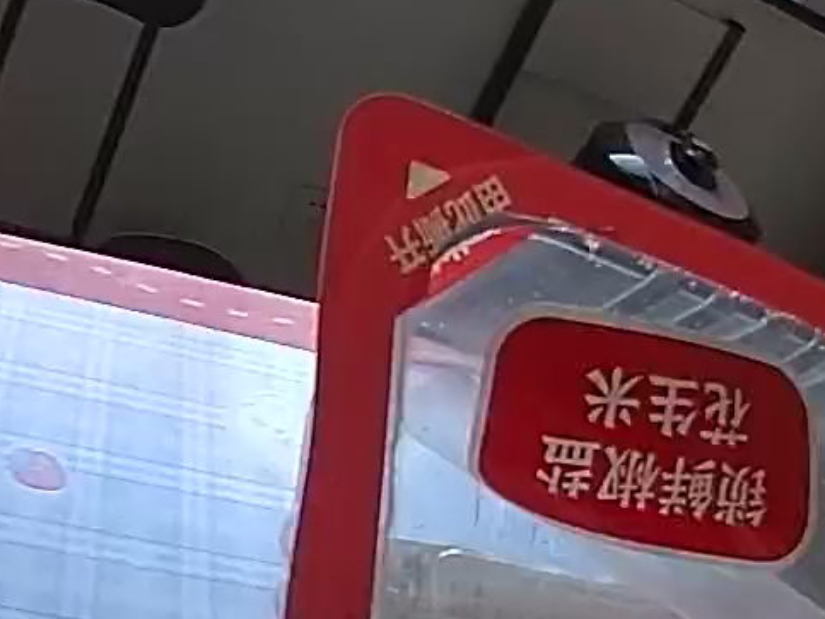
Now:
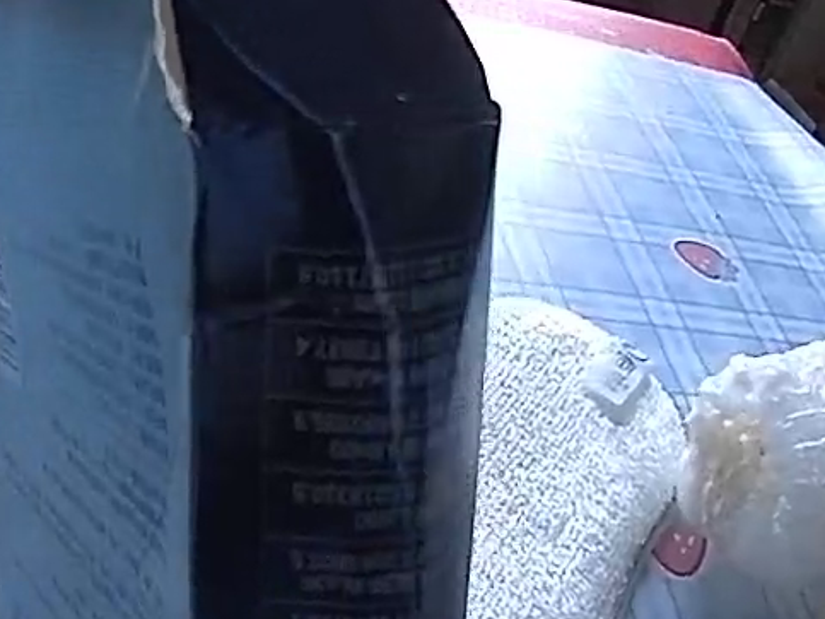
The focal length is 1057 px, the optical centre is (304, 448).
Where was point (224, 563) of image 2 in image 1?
moved
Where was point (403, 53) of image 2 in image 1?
moved
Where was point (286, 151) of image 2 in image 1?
moved
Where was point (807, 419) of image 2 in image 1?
out of view
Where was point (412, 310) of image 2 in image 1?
moved
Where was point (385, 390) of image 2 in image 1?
moved
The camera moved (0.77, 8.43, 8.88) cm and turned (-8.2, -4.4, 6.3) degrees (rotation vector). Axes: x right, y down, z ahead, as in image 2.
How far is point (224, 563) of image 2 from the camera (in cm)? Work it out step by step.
Match in image 1: it moved, so can't triangulate
Depth by eye ≈ 9.2 cm
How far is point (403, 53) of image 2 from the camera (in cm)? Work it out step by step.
Match in image 1: it moved, so can't triangulate
Depth by eye ≈ 9.0 cm
